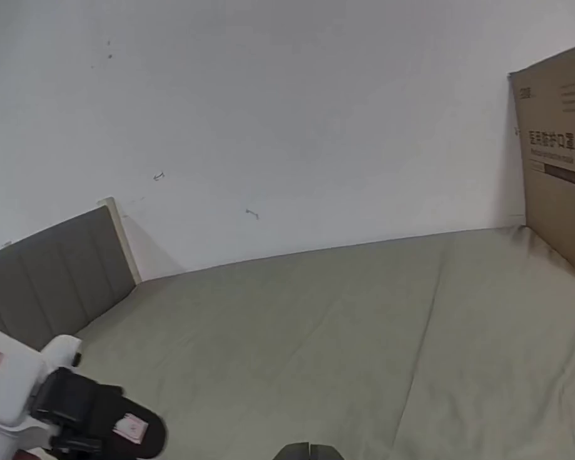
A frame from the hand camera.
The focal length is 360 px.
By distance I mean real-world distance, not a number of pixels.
> The point at (554, 303) is how far from the point at (119, 46)?
approx. 62.8 inches
> What depth would a depth sensor at the camera report for the point at (43, 380)?
approx. 8.1 inches
> Any idea how far the point at (159, 42) is from the point at (43, 380)?
approx. 51.1 inches
> Has the point at (368, 93) got more than 30 inches of space between it and the camera?
yes
> is the point at (554, 303) nearer to camera compared to the point at (12, 440)
no
> What's the depth to the point at (119, 46)?
approx. 47.9 inches
